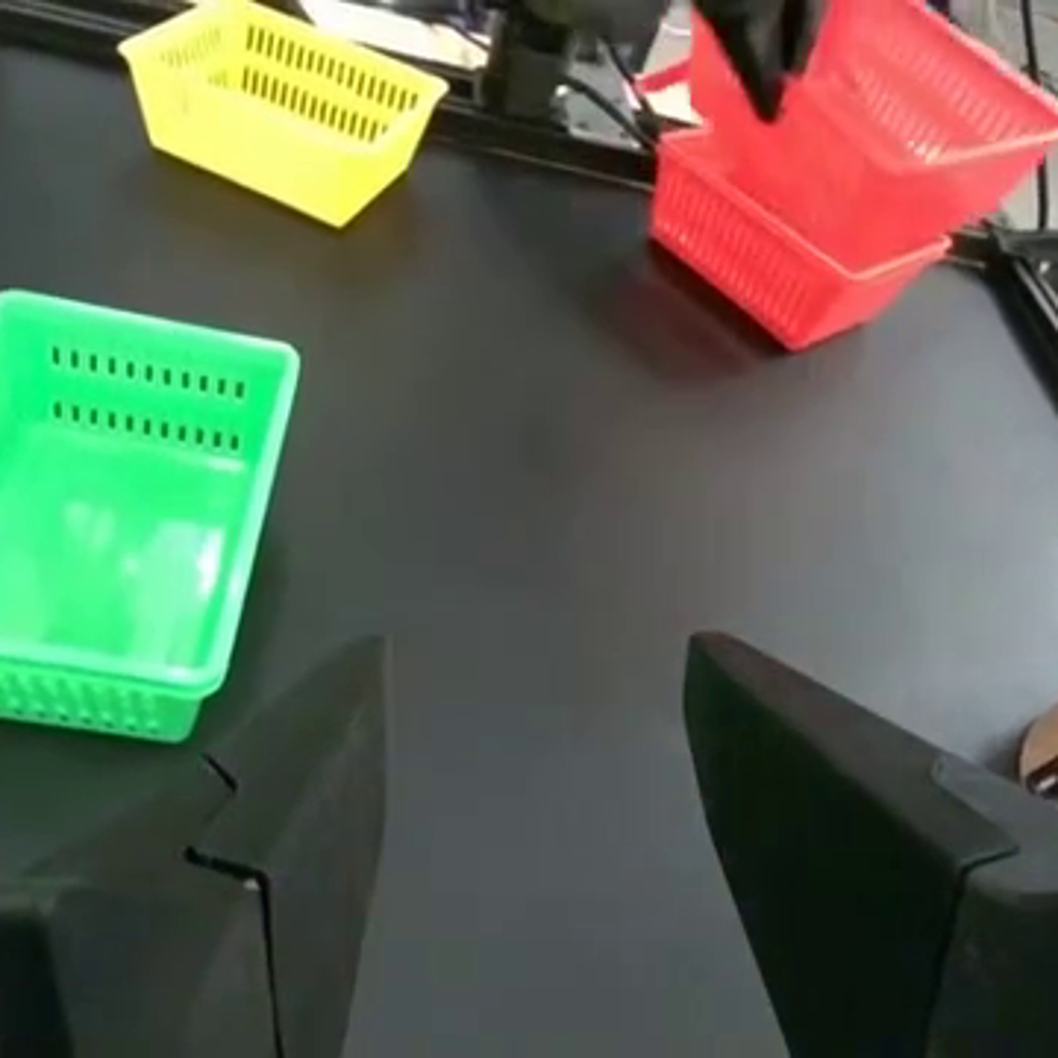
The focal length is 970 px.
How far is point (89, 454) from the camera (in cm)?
37.7
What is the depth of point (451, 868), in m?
0.306
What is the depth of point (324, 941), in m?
0.073
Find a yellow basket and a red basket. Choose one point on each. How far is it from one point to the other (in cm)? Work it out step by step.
Yellow basket: at (274, 72), depth ≈ 58.9 cm
Red basket: at (809, 292), depth ≈ 52.2 cm
Difference across the image ≈ 34.1 cm
Depth difference = 58.9 - 52.2 = 6.7 cm
Straight-line distance = sqrt(difference across the image^2 + depth difference^2) = sqrt(34.1^2 + 6.7^2) = 34.8 cm
